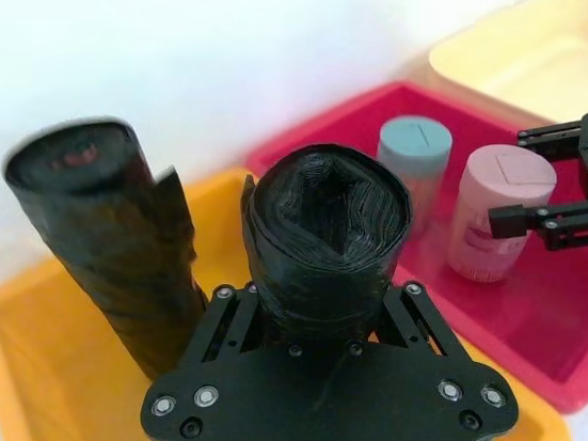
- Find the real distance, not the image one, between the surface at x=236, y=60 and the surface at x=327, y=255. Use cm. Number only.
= 20.3
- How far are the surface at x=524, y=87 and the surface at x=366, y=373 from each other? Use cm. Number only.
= 49.1
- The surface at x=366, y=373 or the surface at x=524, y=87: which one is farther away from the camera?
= surface at x=524, y=87
